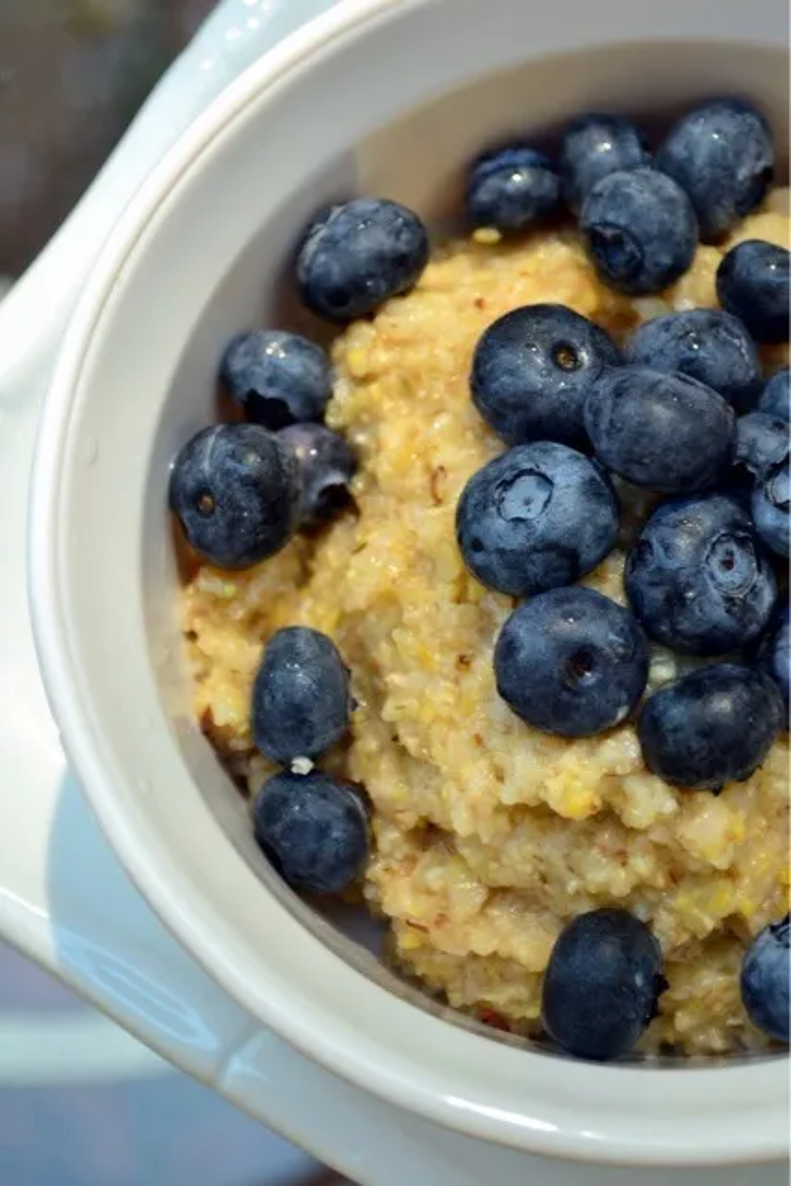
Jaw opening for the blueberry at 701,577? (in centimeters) 1.5
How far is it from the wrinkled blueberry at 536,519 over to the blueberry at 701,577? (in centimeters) 1.6
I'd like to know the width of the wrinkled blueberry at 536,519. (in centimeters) 1.5
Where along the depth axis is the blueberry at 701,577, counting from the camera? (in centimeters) 19.2
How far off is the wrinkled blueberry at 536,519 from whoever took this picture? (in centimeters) 19.3
